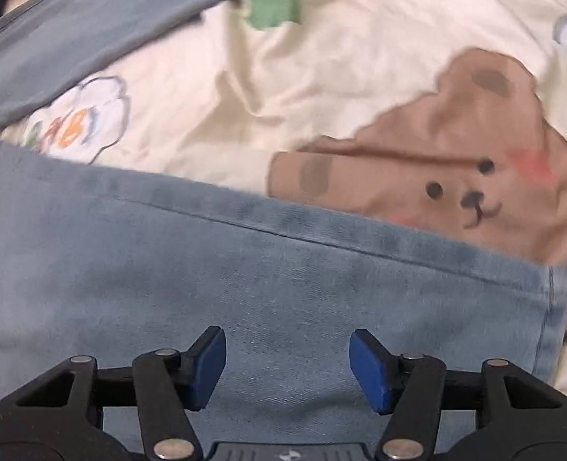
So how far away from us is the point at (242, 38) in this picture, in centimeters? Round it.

30 centimeters.

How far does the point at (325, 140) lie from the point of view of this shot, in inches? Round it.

10 inches.

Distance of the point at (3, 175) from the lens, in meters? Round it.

0.34 meters.

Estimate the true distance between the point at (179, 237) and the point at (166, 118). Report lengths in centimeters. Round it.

11 centimeters.

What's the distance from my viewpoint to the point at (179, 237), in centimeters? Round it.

26 centimeters.

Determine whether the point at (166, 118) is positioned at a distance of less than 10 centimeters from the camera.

No.

